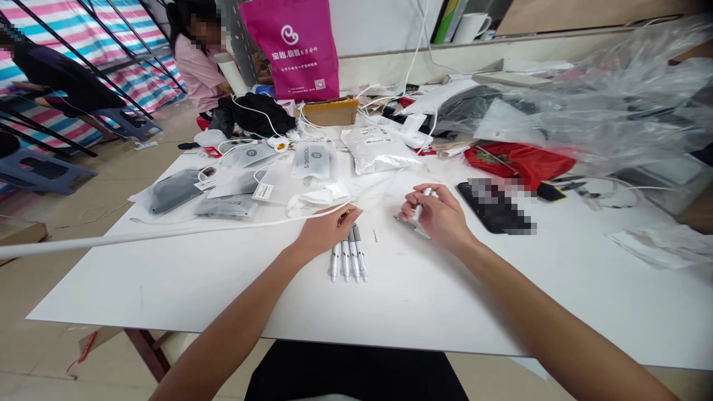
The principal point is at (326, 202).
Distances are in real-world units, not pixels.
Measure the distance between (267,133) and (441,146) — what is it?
558mm

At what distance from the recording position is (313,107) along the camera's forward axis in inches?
22.74

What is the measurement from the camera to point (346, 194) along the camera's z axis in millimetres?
426

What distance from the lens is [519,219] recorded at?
37.3 centimetres

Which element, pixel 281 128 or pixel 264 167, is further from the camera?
pixel 281 128

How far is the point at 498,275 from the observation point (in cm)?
24.4

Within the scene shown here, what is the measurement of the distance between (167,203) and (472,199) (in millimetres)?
751

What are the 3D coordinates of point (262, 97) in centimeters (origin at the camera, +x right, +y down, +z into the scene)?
(-22.5, -48.9, 61.0)

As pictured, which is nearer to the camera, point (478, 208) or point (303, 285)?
point (303, 285)

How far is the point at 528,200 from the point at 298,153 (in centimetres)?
55.8

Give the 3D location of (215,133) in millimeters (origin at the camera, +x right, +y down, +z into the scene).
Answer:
(-351, -290, 551)

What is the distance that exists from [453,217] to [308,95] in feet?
2.813

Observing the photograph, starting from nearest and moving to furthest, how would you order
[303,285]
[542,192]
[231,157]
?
[303,285]
[542,192]
[231,157]

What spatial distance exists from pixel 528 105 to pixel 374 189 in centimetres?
55.3

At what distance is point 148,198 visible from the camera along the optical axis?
0.443 metres

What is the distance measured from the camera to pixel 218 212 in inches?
16.15

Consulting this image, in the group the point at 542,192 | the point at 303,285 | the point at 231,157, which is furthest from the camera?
the point at 231,157

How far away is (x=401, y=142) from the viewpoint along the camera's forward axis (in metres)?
0.473

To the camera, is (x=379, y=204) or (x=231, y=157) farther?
(x=231, y=157)

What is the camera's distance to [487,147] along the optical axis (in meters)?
0.471

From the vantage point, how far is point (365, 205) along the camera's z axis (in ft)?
1.357

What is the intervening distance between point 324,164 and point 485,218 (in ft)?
1.403

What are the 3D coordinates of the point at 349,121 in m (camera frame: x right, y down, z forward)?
(0.083, -0.395, 0.640)
